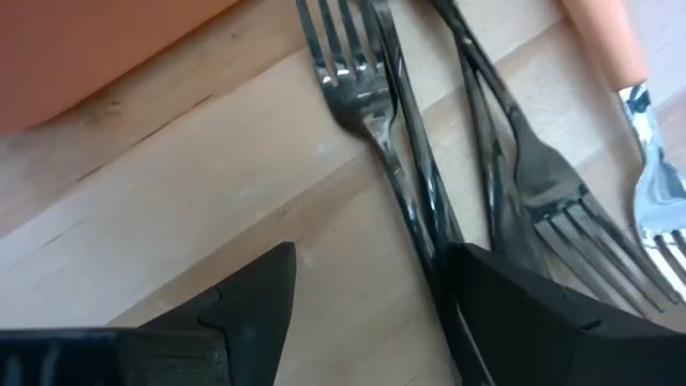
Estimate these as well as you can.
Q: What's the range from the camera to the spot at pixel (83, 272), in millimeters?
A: It's roughly 113 millimeters from the lens.
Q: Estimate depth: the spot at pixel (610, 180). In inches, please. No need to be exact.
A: That's 5 inches.
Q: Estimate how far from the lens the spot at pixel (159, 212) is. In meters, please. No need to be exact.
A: 0.12 meters or so.
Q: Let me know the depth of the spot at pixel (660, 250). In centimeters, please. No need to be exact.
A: It's about 11 centimeters away.
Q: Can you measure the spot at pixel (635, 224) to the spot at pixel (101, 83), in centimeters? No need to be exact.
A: They're about 18 centimeters apart.
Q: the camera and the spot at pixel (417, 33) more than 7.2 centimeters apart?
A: Yes
